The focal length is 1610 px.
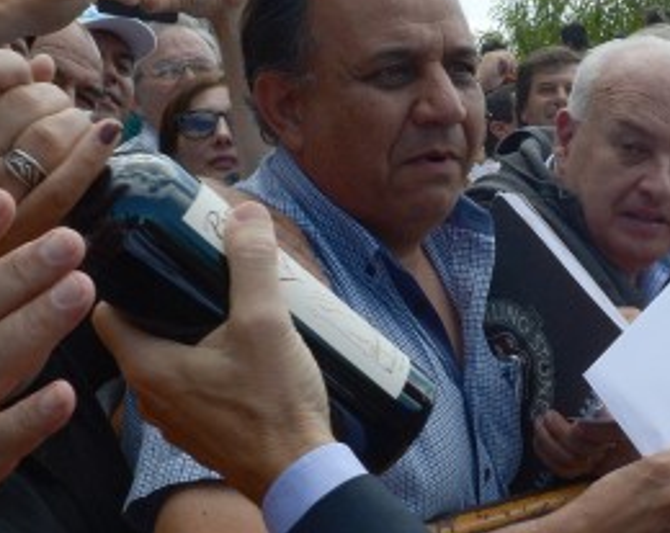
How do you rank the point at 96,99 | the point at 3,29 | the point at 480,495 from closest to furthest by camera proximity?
the point at 480,495, the point at 3,29, the point at 96,99

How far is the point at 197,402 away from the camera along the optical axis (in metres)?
1.53

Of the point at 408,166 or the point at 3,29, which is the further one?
the point at 3,29

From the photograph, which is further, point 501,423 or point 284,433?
point 501,423

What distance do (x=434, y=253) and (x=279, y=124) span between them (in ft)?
1.19

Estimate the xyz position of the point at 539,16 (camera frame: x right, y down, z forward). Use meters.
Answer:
(5.00, -6.12, 38.91)

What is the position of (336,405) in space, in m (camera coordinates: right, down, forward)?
(0.00, 0.14, 1.60)

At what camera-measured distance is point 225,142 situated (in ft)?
17.5

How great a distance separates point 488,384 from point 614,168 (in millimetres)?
1117

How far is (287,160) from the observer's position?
2830mm

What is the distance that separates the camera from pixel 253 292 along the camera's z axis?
148cm

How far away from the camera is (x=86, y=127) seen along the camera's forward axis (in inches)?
59.2

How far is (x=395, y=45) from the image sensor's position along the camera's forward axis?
9.33ft

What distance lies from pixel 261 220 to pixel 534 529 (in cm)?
102

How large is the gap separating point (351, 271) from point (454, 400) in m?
0.27

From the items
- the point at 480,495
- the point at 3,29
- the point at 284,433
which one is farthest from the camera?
the point at 3,29

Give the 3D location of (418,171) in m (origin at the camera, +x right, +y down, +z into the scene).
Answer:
(0.15, -0.17, 2.78)

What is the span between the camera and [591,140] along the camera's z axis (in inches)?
149

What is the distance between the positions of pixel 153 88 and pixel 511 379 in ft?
11.0

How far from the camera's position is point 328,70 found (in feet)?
9.37

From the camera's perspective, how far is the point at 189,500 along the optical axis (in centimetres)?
202

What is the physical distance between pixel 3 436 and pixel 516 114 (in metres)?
6.60

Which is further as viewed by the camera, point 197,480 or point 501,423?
point 501,423
